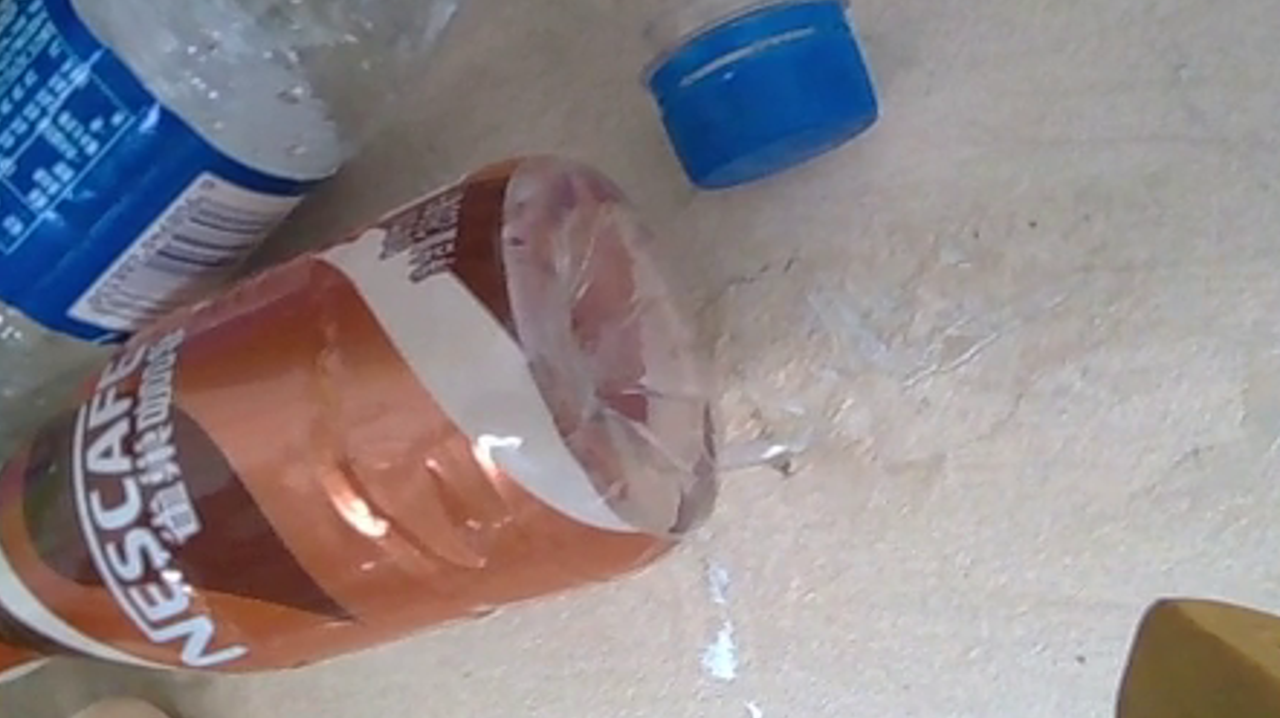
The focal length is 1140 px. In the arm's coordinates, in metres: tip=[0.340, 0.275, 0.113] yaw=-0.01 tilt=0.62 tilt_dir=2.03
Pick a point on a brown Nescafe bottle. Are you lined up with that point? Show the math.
Brown Nescafe bottle: at (441, 421)
Spot straight below the gripper: (685, 540)
Offset right in the picture ≈ -0.024 m
Offset up in the picture ≈ 0.016 m
Picture right, in the arm's axes = (cos(yaw), sin(yaw)) = (cos(-0.01), sin(-0.01)) = (1.000, -0.010)
Picture up, in the arm's axes = (-sin(yaw), cos(yaw)) = (0.010, 1.000)
Move = offset right × picture right + offset up × picture up = -0.024 × (1.000, -0.010) + 0.016 × (0.010, 1.000) = (-0.024, 0.016) m
Goal = tip + move = (0.340, 0.275) + (-0.024, 0.016) = (0.316, 0.291) m
Distance to move = √((-0.024)² + 0.016²) = 0.029 m
Lined up (within 0.02 m)? 0.029 ≥ 0.02, so no
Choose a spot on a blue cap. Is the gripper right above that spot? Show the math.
Blue cap: at (763, 91)
Spot straight below the gripper: (685, 540)
Offset right in the picture ≈ 0.008 m
Offset up in the picture ≈ 0.059 m
Picture right, in the arm's axes = (cos(yaw), sin(yaw)) = (cos(-0.01), sin(-0.01)) = (1.000, -0.010)
Picture up, in the arm's axes = (-sin(yaw), cos(yaw)) = (0.010, 1.000)
Move = offset right × picture right + offset up × picture up = 0.008 × (1.000, -0.010) + 0.059 × (0.010, 1.000) = (0.009, 0.059) m
Goal = tip + move = (0.340, 0.275) + (0.009, 0.059) = (0.349, 0.334) m
Distance to move = √(0.009² + 0.059²) = 0.060 m
Lined up (within 0.02 m)? 0.060 ≥ 0.02, so no
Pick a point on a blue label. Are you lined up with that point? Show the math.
Blue label: at (73, 192)
Spot straight below the gripper: (685, 540)
Offset right in the picture ≈ -0.085 m
Offset up in the picture ≈ 0.045 m
Picture right, in the arm's axes = (cos(yaw), sin(yaw)) = (cos(-0.01), sin(-0.01)) = (1.000, -0.010)
Picture up, in the arm's axes = (-sin(yaw), cos(yaw)) = (0.010, 1.000)
Move = offset right × picture right + offset up × picture up = -0.085 × (1.000, -0.010) + 0.045 × (0.010, 1.000) = (-0.085, 0.046) m
Goal = tip + move = (0.340, 0.275) + (-0.085, 0.046) = (0.255, 0.321) m
Distance to move = √((-0.085)² + 0.046²) = 0.097 m
Lined up (within 0.02 m)? 0.097 ≥ 0.02, so no
